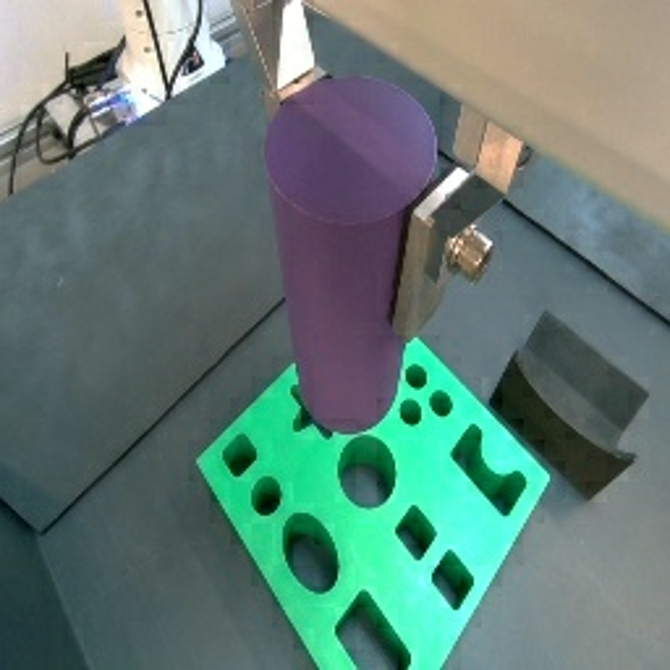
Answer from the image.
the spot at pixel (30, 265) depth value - 0.361 m.
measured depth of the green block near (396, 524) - 0.348 m.
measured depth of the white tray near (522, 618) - No white tray visible.
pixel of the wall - (43, 40)
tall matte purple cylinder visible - Yes.
